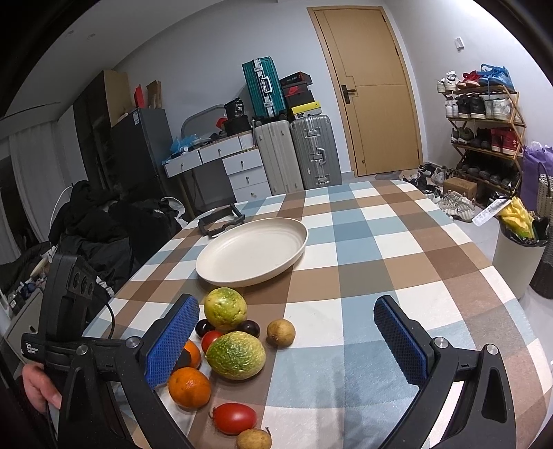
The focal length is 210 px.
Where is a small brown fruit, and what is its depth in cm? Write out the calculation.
Pixel: (281, 332)
Edges: (266, 333), (295, 333)
Apparent size = 295 - 266 = 29 px
Physical size ≈ 2.9 cm
Distance = focal length × physical size / apparent size = 210 × 2.9 / 29 = 21.0 cm
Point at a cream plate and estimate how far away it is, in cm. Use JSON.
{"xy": [248, 255], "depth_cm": 39.6}
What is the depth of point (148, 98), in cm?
190.8
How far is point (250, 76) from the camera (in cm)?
160.9
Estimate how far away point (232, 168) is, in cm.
199.3
